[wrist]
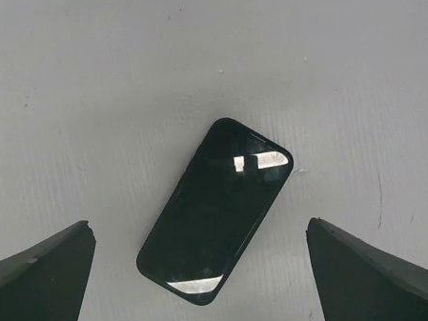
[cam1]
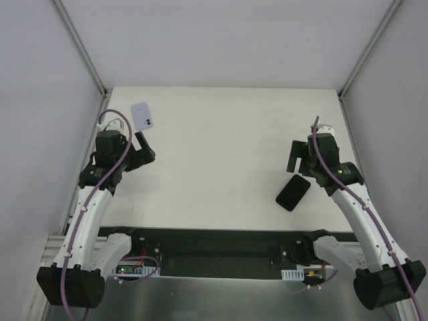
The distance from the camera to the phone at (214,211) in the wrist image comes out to 311 mm.
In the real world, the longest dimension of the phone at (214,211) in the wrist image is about 152 mm.
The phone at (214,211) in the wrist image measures 77 mm across.
